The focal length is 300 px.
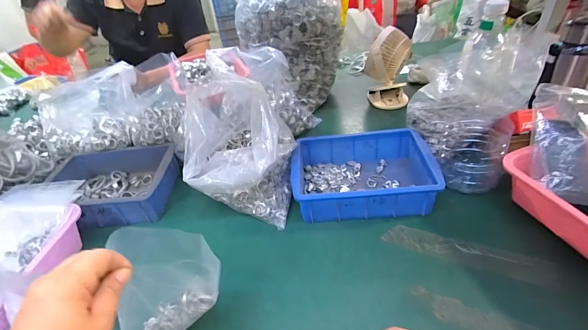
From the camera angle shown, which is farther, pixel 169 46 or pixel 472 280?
pixel 169 46

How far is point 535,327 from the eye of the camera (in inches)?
14.77

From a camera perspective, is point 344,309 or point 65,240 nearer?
point 344,309

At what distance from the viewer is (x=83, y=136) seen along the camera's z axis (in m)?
0.73

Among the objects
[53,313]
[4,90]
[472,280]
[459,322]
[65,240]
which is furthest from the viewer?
[4,90]

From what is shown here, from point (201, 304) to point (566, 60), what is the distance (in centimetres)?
68.7

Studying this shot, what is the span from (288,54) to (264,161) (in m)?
0.41

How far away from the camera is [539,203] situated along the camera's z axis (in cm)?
44.3

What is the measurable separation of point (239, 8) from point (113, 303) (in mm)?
760

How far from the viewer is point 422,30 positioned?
2.08 metres

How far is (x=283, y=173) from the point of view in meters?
0.58

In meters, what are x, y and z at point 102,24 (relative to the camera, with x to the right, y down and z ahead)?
(-0.696, -0.513, 1.106)

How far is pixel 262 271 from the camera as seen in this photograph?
0.47m

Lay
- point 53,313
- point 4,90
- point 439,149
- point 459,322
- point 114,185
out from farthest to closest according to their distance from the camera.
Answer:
1. point 4,90
2. point 114,185
3. point 439,149
4. point 459,322
5. point 53,313

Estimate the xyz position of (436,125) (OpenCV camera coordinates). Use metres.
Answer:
(0.275, -0.077, 0.586)

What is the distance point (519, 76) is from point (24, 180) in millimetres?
1084

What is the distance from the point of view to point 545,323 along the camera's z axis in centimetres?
37.8

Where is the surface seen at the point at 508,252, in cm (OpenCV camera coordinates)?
(32.0, 13.0, 45.1)

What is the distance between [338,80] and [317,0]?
28.6cm

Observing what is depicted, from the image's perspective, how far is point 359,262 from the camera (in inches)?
18.39

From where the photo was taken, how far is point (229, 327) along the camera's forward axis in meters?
0.41

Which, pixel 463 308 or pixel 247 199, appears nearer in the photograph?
pixel 463 308

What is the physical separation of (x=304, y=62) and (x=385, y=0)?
2.10m
